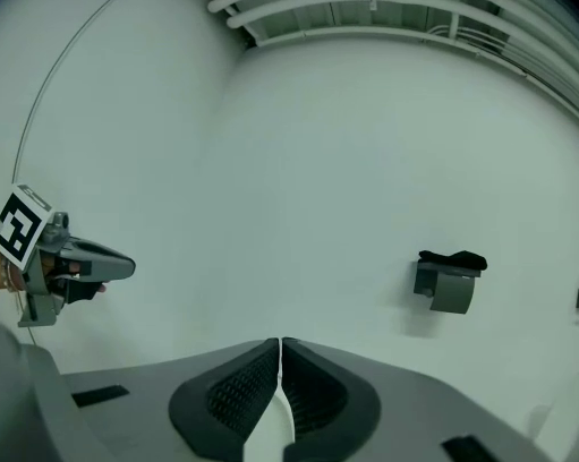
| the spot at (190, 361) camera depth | 0.061 meters |
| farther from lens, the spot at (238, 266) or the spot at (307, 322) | The spot at (238, 266) |
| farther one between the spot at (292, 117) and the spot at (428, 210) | The spot at (292, 117) |
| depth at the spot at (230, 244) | 0.703 meters |
